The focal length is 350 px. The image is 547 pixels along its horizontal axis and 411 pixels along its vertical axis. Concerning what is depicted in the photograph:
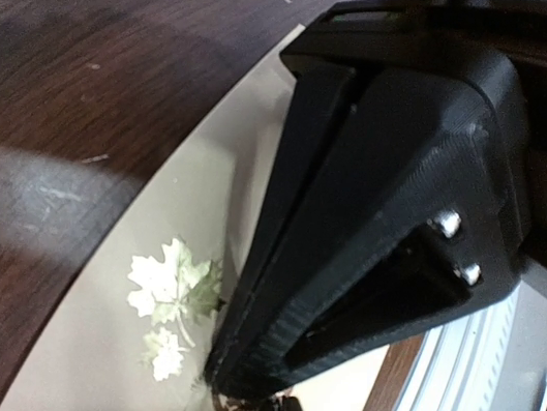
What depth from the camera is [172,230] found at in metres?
0.085

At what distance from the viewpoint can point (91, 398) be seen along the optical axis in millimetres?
65

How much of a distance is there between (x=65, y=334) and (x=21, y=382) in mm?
16

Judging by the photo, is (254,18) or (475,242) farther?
(254,18)

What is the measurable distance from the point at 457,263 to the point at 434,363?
121 millimetres

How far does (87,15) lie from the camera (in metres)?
0.079

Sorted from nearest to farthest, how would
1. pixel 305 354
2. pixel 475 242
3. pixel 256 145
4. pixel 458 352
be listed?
pixel 475 242 → pixel 305 354 → pixel 256 145 → pixel 458 352

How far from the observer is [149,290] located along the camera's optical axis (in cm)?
7.9

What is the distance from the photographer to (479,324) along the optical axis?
0.627 ft

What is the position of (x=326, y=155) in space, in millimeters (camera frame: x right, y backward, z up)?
(10, -66, 10)

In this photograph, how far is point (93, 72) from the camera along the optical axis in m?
0.079

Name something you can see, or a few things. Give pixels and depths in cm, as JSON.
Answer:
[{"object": "small round brown sticker", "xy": [234, 408], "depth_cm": 8.6}]

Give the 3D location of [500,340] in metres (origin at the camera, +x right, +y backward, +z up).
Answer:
(0.176, -0.215, -0.101)

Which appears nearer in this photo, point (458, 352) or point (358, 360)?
point (358, 360)

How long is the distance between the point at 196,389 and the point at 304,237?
54mm

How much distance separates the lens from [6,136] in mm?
64

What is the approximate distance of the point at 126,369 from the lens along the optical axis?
7.2 cm
